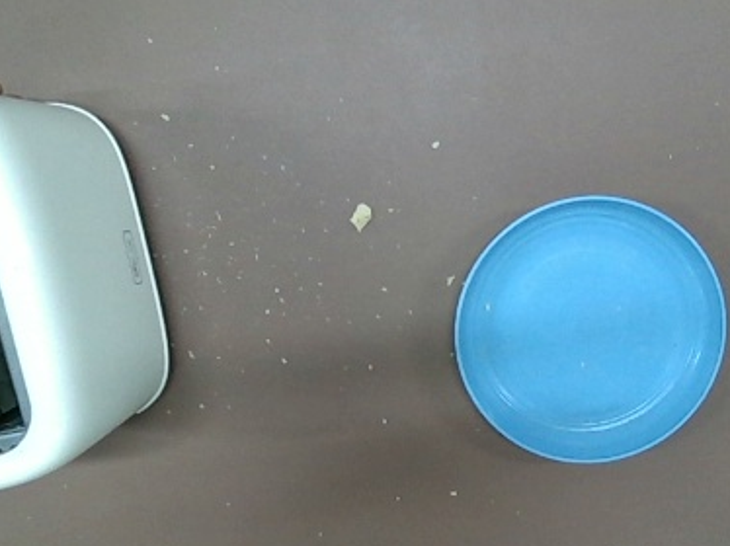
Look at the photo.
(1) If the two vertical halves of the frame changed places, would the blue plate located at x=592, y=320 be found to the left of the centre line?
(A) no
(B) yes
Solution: (B) yes
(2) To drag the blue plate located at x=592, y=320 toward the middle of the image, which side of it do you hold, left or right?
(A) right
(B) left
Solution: (B) left
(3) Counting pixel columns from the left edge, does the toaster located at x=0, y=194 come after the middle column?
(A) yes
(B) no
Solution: (B) no
